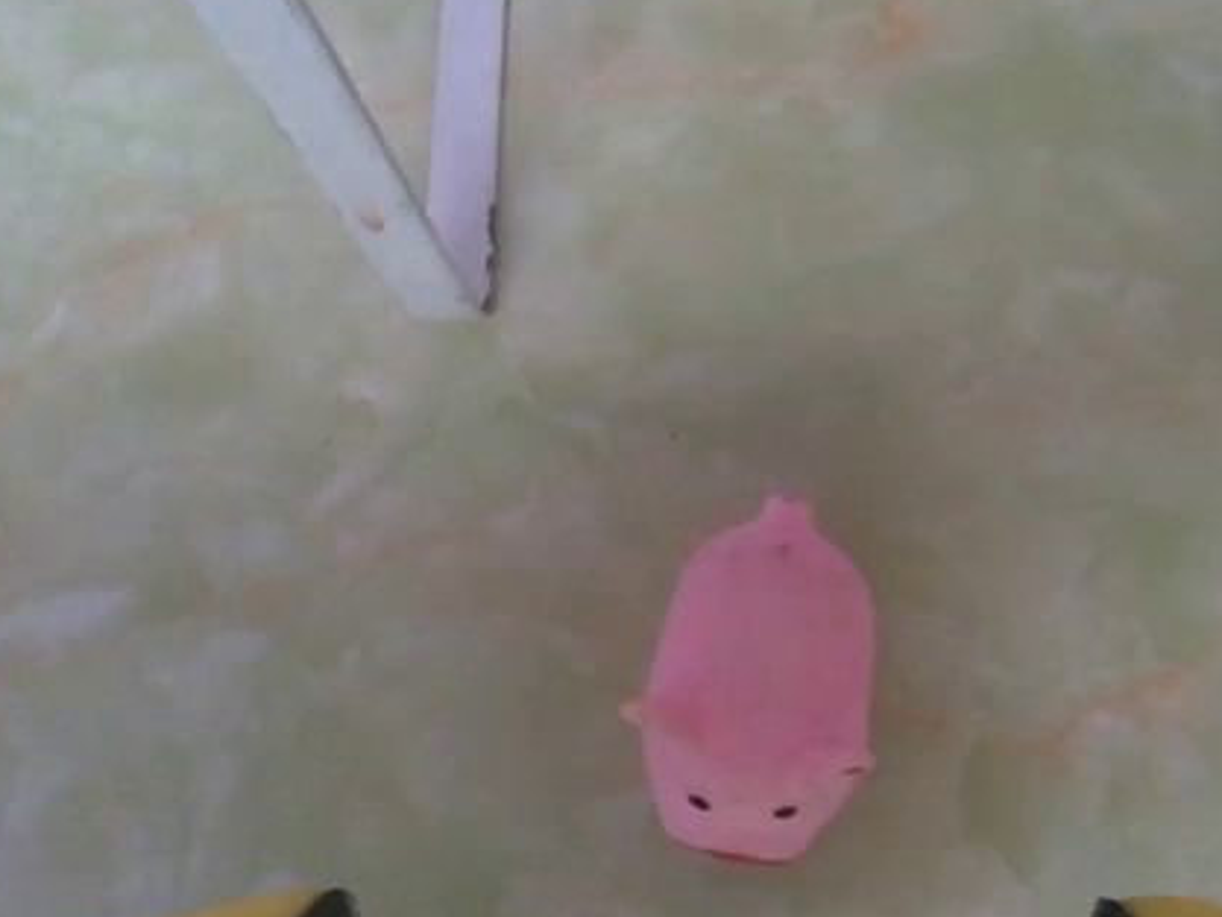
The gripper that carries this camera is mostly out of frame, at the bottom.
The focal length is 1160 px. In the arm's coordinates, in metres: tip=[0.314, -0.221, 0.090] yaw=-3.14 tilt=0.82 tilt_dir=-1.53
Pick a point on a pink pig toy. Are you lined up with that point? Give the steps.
Pink pig toy: pixel (754, 710)
Where the gripper would land if it went straight down: (746, 884)
Gap right in the image ≈ 0.002 m
Gap up in the image ≈ 0.021 m
Image right, in the arm's axes = (cos(yaw), sin(yaw)) = (cos(-3.14), sin(-3.14)) = (-1.000, -0.002)
Image up, in the arm's axes = (-sin(yaw), cos(yaw)) = (0.002, -1.000)
Move = gap right · image right + gap up · image up = 0.002 · (-1.000, -0.002) + 0.021 · (0.002, -1.000) = (-0.002, -0.021) m
Target = tip + move = (0.314, -0.221) + (-0.002, -0.021) = (0.312, -0.242) m
Distance to move = √((-0.002)² + (-0.021)²) = 0.021 m
Lined up (within 0.02 m)? 0.021 ≥ 0.02, so no
